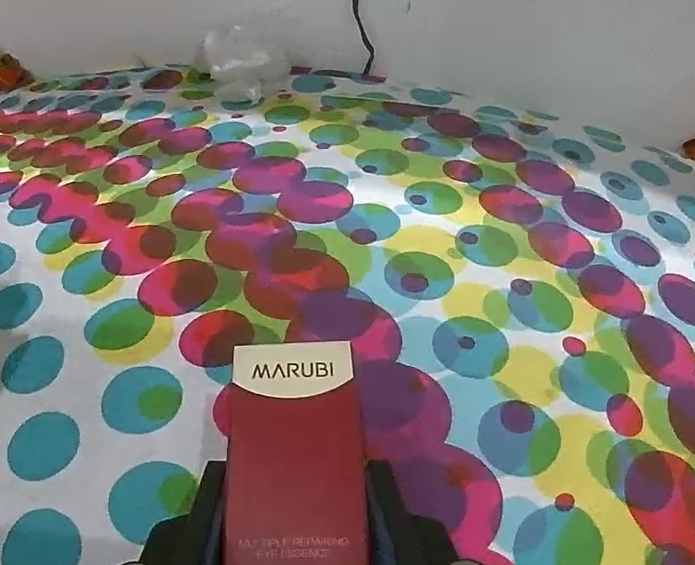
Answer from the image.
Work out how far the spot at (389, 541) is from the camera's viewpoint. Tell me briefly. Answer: 0.081 m or so.
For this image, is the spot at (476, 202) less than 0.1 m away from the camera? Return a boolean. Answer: False
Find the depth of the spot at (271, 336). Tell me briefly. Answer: Approximately 0.144 m.
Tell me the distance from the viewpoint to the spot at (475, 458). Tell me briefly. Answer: 0.119 m.
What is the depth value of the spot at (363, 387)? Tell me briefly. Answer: Around 0.133 m.
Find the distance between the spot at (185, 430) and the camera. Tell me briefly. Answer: I'd estimate 0.122 m.
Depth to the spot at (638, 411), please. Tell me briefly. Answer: Somewhere near 0.128 m.
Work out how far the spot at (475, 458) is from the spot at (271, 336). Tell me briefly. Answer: The distance is about 0.065 m.
